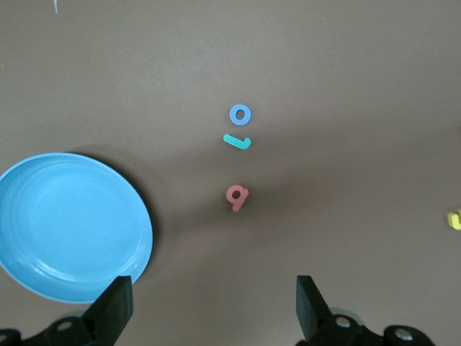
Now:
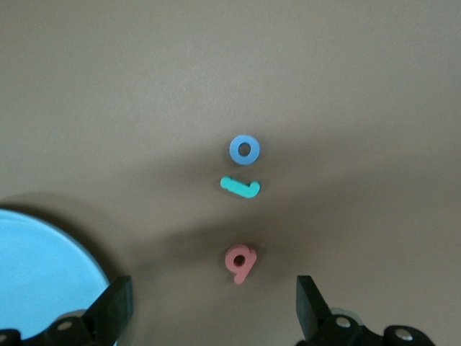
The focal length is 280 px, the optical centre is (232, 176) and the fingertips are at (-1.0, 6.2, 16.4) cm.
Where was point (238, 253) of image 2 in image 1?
[235, 189]
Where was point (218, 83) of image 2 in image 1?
[222, 67]
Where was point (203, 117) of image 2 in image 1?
[211, 91]
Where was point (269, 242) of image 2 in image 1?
[258, 183]
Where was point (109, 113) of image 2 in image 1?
[145, 88]
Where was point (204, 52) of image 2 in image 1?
[212, 45]
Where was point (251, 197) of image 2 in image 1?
[244, 148]
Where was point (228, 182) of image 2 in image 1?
[229, 138]
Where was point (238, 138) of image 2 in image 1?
[236, 107]
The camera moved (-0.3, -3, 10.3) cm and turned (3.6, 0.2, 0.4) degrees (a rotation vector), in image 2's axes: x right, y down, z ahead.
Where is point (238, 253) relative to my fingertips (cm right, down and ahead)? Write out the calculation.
Same point in image 1: (235, 189)
Lens distortion: small
With the camera's turn undone = (235, 189) rotated by (-3.6, -0.2, -0.4) degrees = (234, 207)
Shift in y = 207 - 253 = -46 px
Pixels from centre = 207 - 176 = 31 px
Depth = (focal length * move down - pixels from centre * move ahead) / shift = (280 * (-3) - 31 * 10.3) / (-46) = (-840 - 319.3) / (-46) = -1159.3 / (-46) = 25.2 cm
Right of the camera = (x - centre x) * depth / focal length = (238 - 232) * 25.2 / 280 = 0.5 cm
Down from the camera = (y - centre y) * depth / focal length = (253 - 176) * 25.2 / 280 = 6.9 cm
From the fingertips = (right, down, depth) - fingertips = (0.5, 6.9, 25.2) - (-1.0, 6.2, 16.4) = (1.5, 0.7, 8.8) cm
Between the fingers? no
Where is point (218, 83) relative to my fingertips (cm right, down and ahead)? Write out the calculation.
Same point in image 1: (222, 67)
Lens distortion: small
With the camera's turn undone = (222, 67) rotated by (-3.6, -0.2, -0.4) degrees = (221, 87)
Shift in y = 87 - 83 = 4 px, too small to triangulate
Estimated depth ≈ 22.6 cm
Right of the camera = (x - centre x) * depth / focal length = (218 - 232) * 22.6 / 280 = -1.1 cm
Down from the camera = (y - centre y) * depth / focal length = (83 - 176) * 22.6 / 280 = -7.5 cm
From the fingertips = (right, down, depth) - fingertips = (-1.1, -7.5, 22.6) - (-1.0, 6.2, 16.4) = (-0.1, -13.7, 6.2) cm
Between the fingers? no
